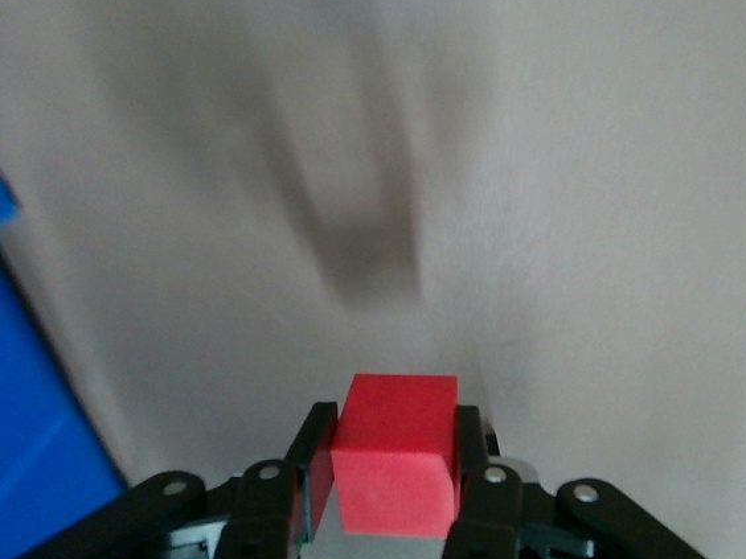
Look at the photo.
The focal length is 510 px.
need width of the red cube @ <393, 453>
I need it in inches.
I'd estimate 1.3 inches.

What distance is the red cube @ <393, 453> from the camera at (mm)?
133 millimetres from the camera.

